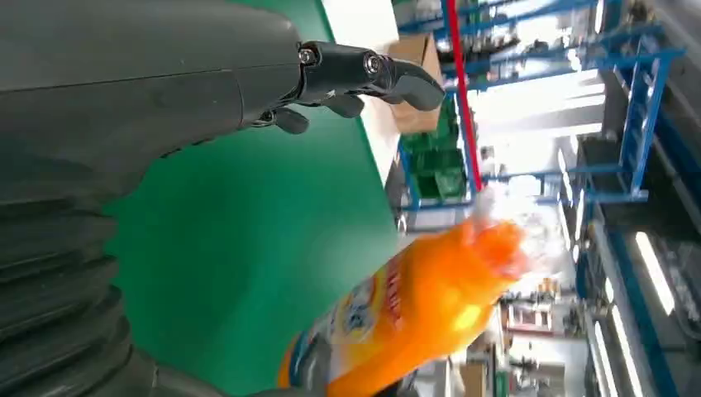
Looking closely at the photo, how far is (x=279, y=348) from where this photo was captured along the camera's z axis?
0.491 meters
